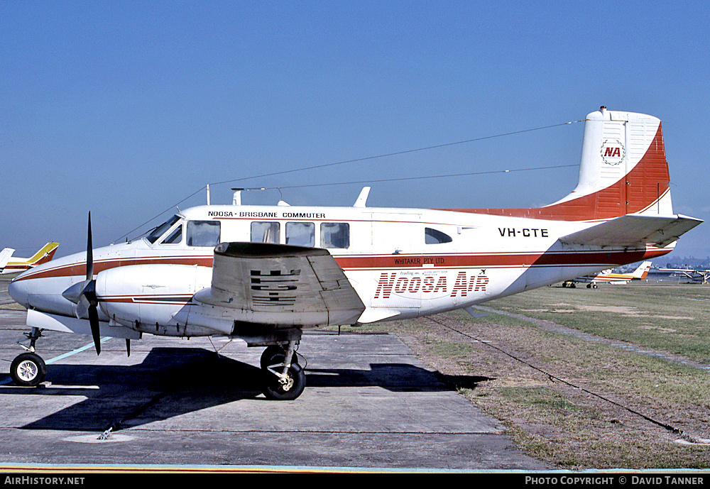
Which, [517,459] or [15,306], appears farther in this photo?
[15,306]

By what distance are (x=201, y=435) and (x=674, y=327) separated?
67.7ft

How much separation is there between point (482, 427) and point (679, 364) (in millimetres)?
8131

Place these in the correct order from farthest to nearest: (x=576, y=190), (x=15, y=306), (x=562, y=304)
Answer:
(x=562, y=304), (x=15, y=306), (x=576, y=190)

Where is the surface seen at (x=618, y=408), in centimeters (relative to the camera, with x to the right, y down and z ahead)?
(455, 284, 1027)

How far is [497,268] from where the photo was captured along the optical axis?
39.0 feet

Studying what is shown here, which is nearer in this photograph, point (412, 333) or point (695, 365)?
point (695, 365)

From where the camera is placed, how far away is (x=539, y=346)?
57.8 feet

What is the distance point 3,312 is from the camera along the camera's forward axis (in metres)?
26.6

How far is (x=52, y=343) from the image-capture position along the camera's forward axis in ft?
56.3

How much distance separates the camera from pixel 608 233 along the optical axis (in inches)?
460

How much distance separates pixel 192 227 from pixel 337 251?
110 inches

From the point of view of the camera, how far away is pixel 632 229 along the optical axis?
1145cm

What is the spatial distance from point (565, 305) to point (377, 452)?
97.8ft

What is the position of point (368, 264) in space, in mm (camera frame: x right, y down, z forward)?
(253, 384, 11453)

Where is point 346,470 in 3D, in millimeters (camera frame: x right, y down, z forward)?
(-102, 2610, 6840)

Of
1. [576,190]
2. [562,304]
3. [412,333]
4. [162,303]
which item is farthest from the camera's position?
[562,304]

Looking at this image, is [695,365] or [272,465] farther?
[695,365]

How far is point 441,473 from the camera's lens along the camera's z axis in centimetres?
683

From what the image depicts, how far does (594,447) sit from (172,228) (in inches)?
317

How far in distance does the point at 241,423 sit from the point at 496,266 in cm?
582

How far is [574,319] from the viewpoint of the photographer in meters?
26.1

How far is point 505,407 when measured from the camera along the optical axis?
10.3 meters
